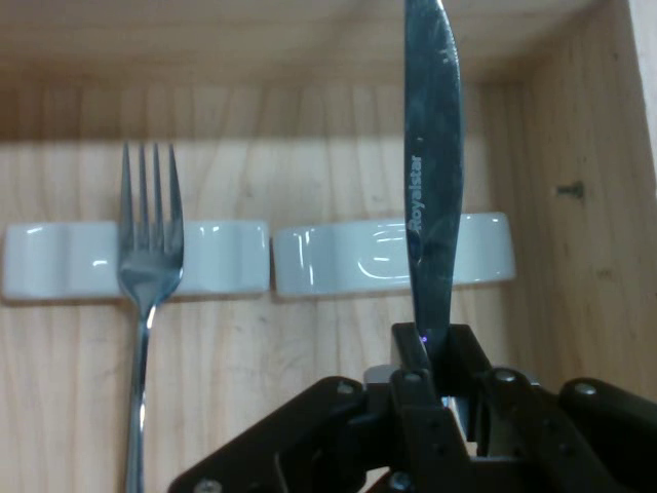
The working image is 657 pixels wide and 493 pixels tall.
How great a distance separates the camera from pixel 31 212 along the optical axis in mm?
284

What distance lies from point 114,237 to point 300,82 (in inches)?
4.54

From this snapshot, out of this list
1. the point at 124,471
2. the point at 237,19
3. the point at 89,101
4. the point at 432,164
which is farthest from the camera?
the point at 89,101

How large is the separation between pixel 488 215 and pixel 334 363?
0.335ft

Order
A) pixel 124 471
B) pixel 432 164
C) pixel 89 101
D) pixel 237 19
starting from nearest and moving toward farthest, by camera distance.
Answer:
pixel 432 164, pixel 237 19, pixel 124 471, pixel 89 101

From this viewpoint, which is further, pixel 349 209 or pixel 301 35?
pixel 349 209

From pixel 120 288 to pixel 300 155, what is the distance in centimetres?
10.4

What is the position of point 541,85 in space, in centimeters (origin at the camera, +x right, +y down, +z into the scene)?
(10.2, -7.7, 30.0)

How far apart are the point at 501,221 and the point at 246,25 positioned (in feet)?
0.482

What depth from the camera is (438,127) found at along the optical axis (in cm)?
17.2

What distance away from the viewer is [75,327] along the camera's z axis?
277 millimetres

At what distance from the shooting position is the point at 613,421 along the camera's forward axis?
12.5cm

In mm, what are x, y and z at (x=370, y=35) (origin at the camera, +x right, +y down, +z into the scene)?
(17, -89, 265)

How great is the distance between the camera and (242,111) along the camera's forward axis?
304 mm

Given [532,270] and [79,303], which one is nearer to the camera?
[79,303]

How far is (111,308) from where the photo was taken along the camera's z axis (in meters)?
0.280

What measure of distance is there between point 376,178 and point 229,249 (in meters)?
0.081

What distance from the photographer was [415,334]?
0.173 meters

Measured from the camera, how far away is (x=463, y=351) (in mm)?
160

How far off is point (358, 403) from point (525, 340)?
19.1cm

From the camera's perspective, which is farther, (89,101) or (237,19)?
(89,101)

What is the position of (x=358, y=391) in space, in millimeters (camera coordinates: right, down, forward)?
(6, 31, 134)

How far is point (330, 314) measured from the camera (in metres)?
0.291
